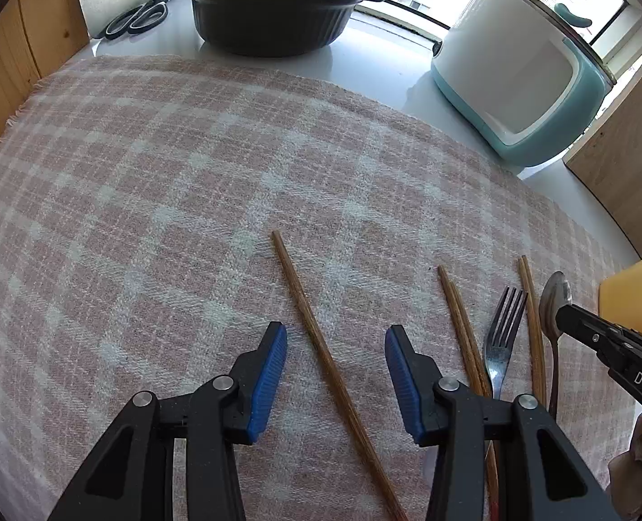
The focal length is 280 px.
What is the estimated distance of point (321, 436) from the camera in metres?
0.112

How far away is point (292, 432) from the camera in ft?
0.361

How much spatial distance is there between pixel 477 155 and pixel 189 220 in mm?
227

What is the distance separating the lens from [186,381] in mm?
108

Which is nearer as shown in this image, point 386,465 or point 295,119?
point 386,465

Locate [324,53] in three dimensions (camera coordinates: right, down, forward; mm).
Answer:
(1, -199, 213)

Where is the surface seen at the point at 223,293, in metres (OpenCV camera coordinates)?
(-0.046, 0.015, 0.126)

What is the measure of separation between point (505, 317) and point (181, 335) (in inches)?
7.45

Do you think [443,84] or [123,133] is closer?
[123,133]

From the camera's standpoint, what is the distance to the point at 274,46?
0.180m

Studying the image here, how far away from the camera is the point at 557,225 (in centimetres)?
20.3

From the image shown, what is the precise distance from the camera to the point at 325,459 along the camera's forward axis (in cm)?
10.8

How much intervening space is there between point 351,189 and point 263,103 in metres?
0.089

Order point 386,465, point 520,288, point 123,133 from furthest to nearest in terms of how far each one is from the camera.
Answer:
1. point 520,288
2. point 123,133
3. point 386,465

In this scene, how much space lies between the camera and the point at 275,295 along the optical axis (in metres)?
0.131

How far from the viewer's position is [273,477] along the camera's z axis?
100mm

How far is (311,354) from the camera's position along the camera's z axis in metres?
0.125

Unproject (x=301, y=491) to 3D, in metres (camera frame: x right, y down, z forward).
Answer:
(-0.011, 0.112, 0.100)

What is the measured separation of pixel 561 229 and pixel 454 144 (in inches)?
5.92

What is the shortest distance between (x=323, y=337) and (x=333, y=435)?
1.94 inches

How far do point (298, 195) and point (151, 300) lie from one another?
95 millimetres

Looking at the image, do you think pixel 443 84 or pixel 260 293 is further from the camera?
pixel 443 84

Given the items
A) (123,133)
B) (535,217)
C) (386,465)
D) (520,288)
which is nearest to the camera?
(386,465)
